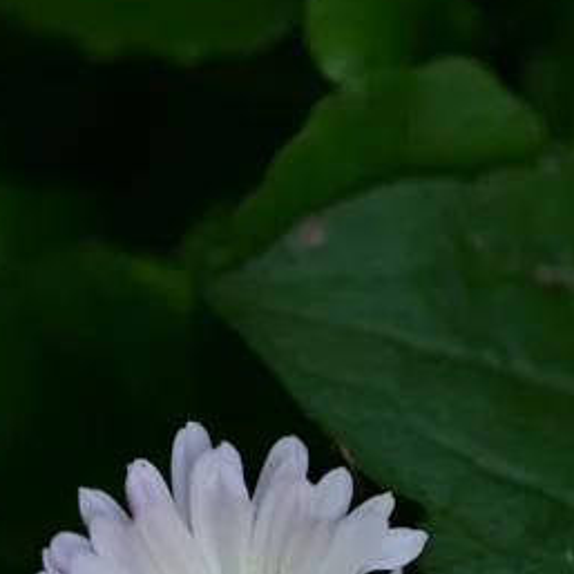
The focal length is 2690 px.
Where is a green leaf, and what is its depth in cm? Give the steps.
Pixel: (387, 141)
Edge pixels: (235, 215), (510, 94)
Size in the image = sqrt((510 - 235)^2 + (215 - 94)^2) = 300 px
Actual size ≈ 1.7 cm
Depth = focal length * actual size / size in the image = 2690 * 1.7 / 300 = 15.2 cm
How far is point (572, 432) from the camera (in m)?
0.149
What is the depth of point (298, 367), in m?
0.145
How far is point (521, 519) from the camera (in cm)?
14.4
